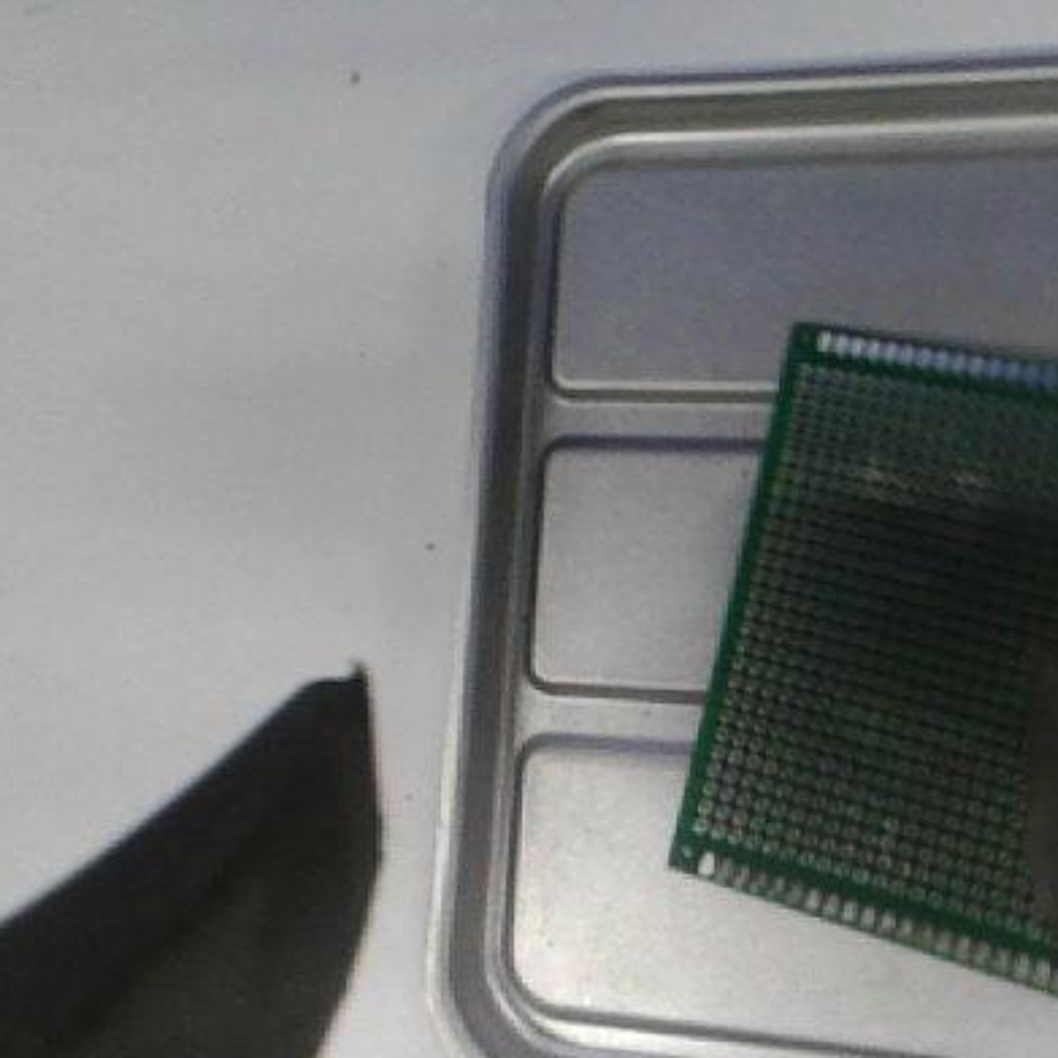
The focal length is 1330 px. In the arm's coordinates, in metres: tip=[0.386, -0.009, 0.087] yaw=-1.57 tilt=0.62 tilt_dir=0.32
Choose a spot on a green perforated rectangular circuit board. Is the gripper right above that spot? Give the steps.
Green perforated rectangular circuit board: pixel (956, 634)
Going straight down, the gripper lands at: (828, 742)
Gap right in the image ≈ 0.019 m
Gap up in the image ≈ 0.014 m
Image right, in the arm's axes = (cos(yaw), sin(yaw)) = (cos(-1.57), sin(-1.57)) = (0.001, -1.000)
Image up, in the arm's axes = (-sin(yaw), cos(yaw)) = (1.000, 0.001)
Move = gap right × image right + gap up × image up = 0.019 × (0.001, -1.000) + 0.014 × (1.000, 0.001) = (0.014, -0.019) m
Target = tip + move = (0.386, -0.009) + (0.014, -0.019) = (0.400, -0.028) m
Distance to move = √(0.014² + (-0.019)²) = 0.024 m
Lined up (within 0.02 m)? 0.024 ≥ 0.02, so no
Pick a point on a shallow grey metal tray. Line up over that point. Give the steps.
Shallow grey metal tray: pixel (529, 593)
Going straight down, the gripper lands at: (828, 742)
Gap right in the image ≈ -0.045 m
Gap up in the image ≈ 0.022 m
Image right, in the arm's axes = (cos(yaw), sin(yaw)) = (cos(-1.57), sin(-1.57)) = (0.001, -1.000)
Image up, in the arm's axes = (-sin(yaw), cos(yaw)) = (1.000, 0.001)
Move = gap right × image right + gap up × image up = -0.045 × (0.001, -1.000) + 0.022 × (1.000, 0.001) = (0.022, 0.045) m
Target = tip + move = (0.386, -0.009) + (0.022, 0.045) = (0.408, 0.036) m
Distance to move = √(0.022² + 0.045²) = 0.050 m
Lined up before moving (within 0.02 m)? 0.050 ≥ 0.02, so no
